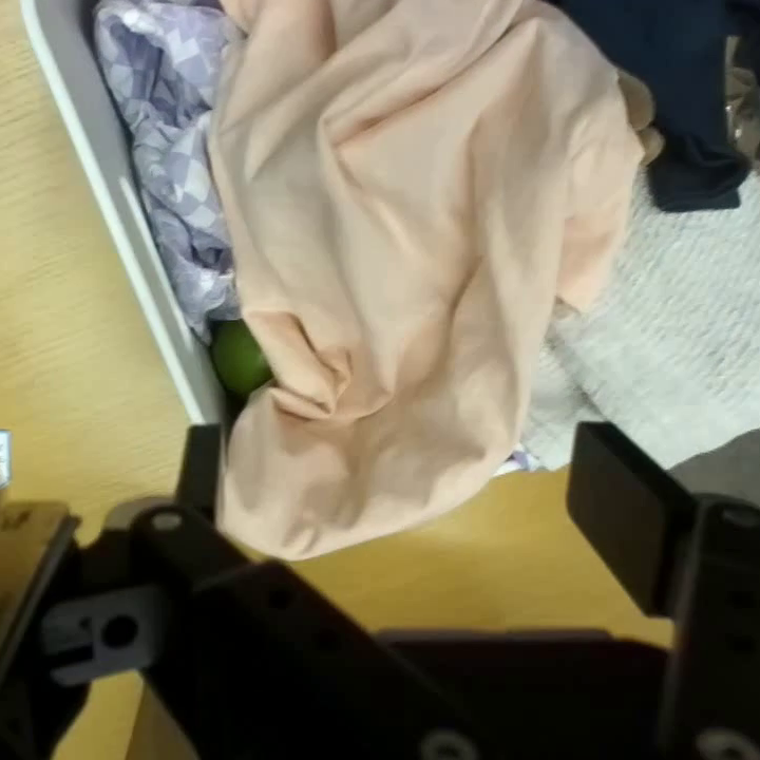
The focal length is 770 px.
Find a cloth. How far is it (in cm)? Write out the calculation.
Pixel: (425, 151)
Endpoints: (238, 278), (603, 278)
Size in the image = 603 - 238 = 365 px
True size ≈ 17.2 cm
Depth = focal length * true size / size in the image = 770 * 17.2 / 365 = 36.3 cm
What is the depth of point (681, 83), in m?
0.359
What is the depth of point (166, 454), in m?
0.546
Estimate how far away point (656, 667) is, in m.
0.091
